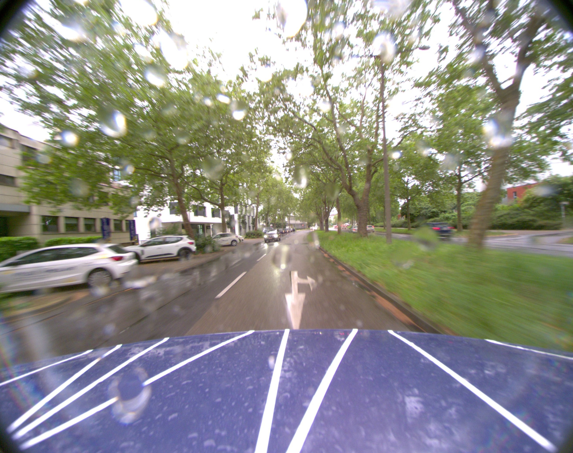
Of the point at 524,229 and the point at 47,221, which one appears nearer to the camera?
the point at 47,221

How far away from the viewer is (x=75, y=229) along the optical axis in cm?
1844

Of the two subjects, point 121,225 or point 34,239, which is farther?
point 121,225

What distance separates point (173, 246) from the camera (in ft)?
38.3

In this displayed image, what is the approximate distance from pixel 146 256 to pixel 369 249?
11682 millimetres

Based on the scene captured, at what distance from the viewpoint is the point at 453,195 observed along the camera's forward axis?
27.7m

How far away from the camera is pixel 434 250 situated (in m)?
7.39

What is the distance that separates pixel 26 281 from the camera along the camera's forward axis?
5.75m

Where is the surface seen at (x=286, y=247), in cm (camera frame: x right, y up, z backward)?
(-8, -160, -1725)

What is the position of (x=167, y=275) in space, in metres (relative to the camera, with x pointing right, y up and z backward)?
(-5.12, -1.99, -8.56)

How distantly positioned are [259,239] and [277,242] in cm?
790

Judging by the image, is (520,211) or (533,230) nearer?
(533,230)

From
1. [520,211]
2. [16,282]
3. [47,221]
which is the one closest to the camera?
[16,282]

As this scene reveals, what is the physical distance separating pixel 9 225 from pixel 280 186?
3133 centimetres

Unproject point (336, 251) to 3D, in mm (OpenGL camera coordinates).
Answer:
(2541, -1200, -10471)

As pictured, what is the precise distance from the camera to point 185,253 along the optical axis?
11911 mm

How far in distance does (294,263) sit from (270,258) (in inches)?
89.7

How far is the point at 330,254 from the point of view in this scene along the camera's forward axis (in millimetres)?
10563

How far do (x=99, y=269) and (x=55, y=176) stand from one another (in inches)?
288

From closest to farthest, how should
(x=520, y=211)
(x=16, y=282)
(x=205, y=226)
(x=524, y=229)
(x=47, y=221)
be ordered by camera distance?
(x=16, y=282), (x=47, y=221), (x=524, y=229), (x=520, y=211), (x=205, y=226)

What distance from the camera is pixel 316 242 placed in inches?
717

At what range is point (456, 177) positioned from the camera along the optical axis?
25.2 metres

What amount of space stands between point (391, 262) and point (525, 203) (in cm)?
3224
